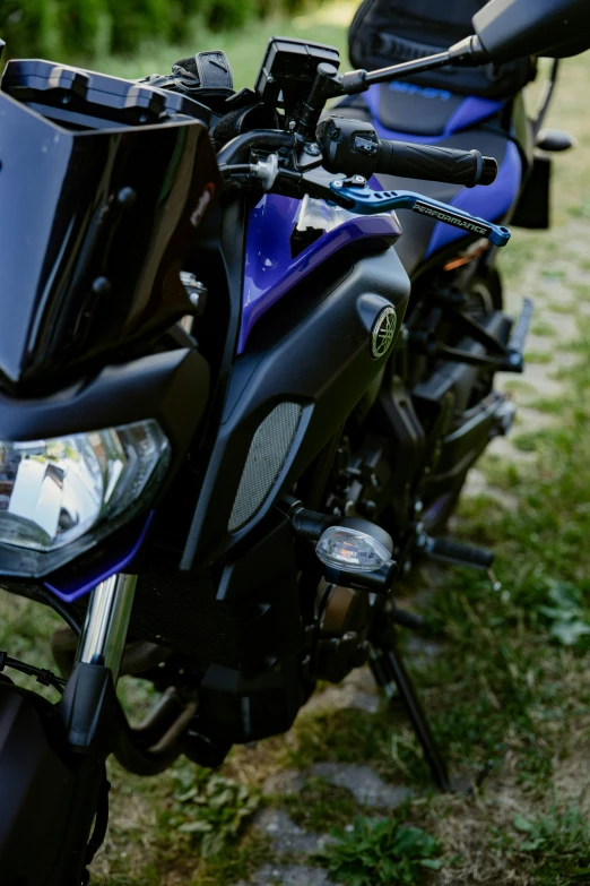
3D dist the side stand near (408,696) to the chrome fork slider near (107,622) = 0.77 m
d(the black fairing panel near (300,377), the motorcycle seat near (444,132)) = 0.89 m
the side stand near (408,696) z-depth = 2.11 m
